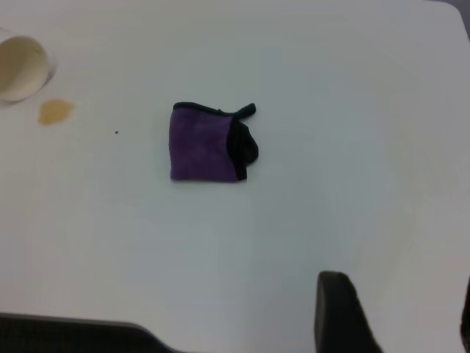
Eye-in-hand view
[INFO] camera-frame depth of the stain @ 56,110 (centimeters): 61
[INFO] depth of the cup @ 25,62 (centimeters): 62
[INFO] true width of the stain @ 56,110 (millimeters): 40
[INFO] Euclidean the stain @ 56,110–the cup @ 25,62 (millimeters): 85
